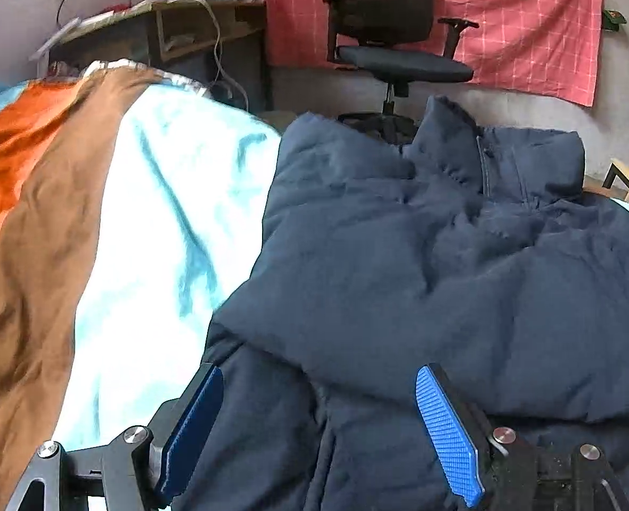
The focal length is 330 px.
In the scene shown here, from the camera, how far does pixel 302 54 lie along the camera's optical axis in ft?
4.43

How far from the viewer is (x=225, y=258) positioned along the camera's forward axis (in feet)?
0.79

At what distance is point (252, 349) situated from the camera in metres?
0.17

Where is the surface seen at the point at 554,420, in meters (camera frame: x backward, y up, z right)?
(-0.115, -0.079, 0.121)

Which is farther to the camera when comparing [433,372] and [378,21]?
[378,21]

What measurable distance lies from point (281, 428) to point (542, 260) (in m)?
0.18

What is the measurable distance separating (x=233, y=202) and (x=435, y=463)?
240mm

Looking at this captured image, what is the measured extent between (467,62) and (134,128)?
5.324 feet

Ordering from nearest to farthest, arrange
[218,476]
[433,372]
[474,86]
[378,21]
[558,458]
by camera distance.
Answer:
[558,458]
[433,372]
[218,476]
[378,21]
[474,86]

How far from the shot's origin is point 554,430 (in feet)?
0.37

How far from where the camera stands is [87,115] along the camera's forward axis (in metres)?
0.35

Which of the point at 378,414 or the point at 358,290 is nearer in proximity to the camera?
the point at 378,414

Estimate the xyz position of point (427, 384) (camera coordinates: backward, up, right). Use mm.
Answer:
(-98, -42, 38)

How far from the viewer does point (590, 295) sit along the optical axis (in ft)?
0.45

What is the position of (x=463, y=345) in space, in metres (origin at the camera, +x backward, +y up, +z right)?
(-0.145, -0.043, 0.073)

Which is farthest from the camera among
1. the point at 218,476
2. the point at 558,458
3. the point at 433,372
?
the point at 218,476

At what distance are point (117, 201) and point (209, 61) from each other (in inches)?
32.14

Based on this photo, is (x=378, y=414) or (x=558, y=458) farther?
(x=378, y=414)

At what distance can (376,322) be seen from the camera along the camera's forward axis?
0.16 m

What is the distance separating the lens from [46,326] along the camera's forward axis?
226 millimetres

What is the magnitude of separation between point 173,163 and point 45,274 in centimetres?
17.5

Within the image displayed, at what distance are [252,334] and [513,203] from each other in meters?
0.31

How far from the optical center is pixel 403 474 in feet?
0.35
